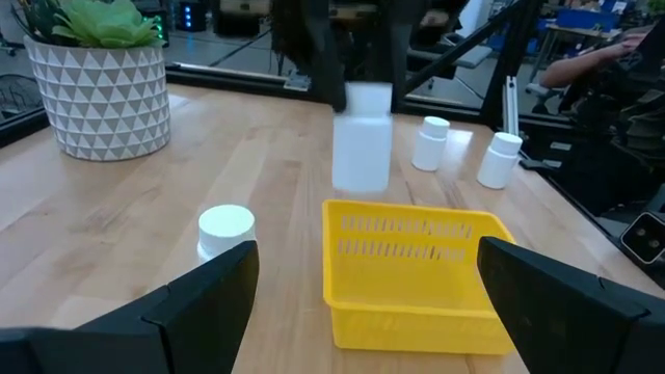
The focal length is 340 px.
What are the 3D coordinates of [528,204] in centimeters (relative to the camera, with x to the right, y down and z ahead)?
(25.0, 1.7, 43.4)

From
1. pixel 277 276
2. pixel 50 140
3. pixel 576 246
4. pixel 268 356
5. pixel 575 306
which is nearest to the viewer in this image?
pixel 575 306

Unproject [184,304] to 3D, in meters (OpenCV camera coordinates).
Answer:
(-0.029, 0.022, 0.065)

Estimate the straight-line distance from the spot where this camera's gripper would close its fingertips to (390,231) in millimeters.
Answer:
190

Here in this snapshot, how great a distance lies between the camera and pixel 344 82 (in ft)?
0.670

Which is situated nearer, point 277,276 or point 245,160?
point 277,276

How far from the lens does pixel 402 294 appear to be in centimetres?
27.3

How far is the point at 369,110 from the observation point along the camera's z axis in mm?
207

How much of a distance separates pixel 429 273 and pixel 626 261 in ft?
0.758

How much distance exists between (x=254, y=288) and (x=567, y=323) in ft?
0.260

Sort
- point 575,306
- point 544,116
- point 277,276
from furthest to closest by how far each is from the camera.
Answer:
point 544,116 > point 277,276 > point 575,306

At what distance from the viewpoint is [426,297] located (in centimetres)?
27.3

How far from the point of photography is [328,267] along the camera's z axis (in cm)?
21.5

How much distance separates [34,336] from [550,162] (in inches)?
35.29

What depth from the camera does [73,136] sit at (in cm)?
36.4

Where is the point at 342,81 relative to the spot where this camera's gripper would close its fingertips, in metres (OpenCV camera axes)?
(-0.006, -0.085, 0.093)

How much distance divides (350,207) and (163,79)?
0.288m

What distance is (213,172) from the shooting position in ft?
1.293

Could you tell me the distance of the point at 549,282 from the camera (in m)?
0.075

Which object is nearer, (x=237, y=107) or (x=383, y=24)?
(x=383, y=24)

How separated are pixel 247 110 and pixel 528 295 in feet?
1.871

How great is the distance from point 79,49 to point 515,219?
49.6 cm

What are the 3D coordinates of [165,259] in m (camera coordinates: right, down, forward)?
(-0.138, 0.055, 0.272)

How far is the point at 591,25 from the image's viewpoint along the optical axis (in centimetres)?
317.9

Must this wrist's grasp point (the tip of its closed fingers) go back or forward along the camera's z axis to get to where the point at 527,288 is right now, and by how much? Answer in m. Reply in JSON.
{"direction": "back", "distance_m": 0.027}

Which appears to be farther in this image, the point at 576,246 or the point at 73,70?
the point at 576,246

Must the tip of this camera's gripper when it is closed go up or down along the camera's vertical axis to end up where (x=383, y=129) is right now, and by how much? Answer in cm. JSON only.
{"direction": "up", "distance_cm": 5.8}
